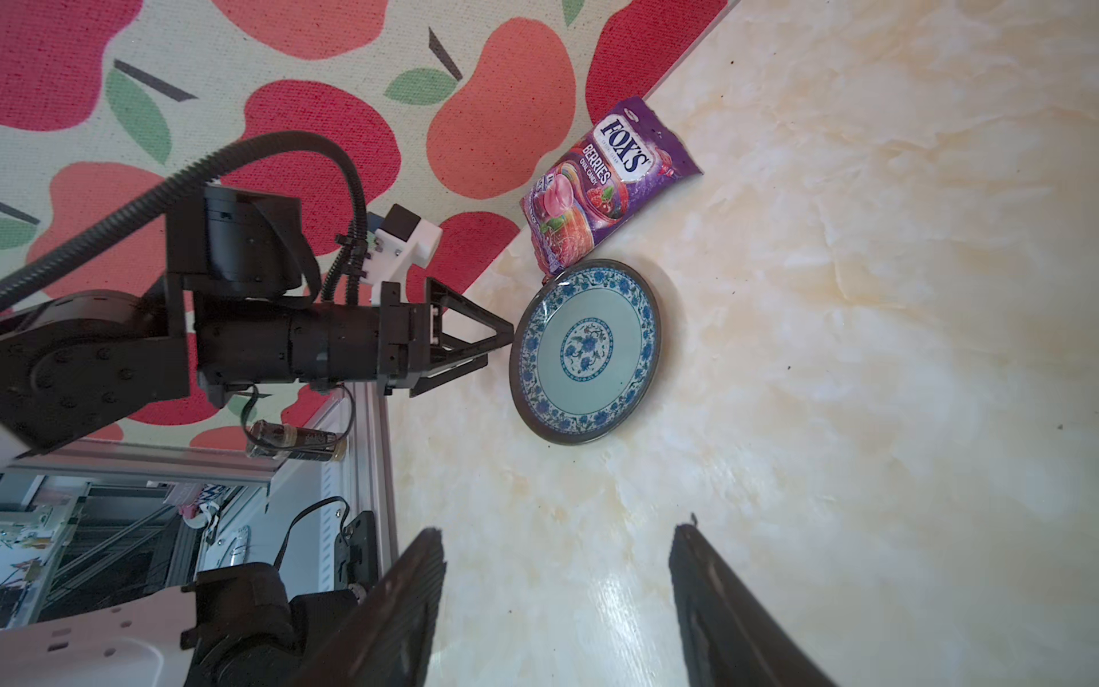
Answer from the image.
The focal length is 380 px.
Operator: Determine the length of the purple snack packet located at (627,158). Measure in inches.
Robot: 6.1 in
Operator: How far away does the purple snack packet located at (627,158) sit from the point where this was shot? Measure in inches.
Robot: 13.4 in
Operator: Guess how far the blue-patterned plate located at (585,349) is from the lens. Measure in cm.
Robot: 33.5 cm
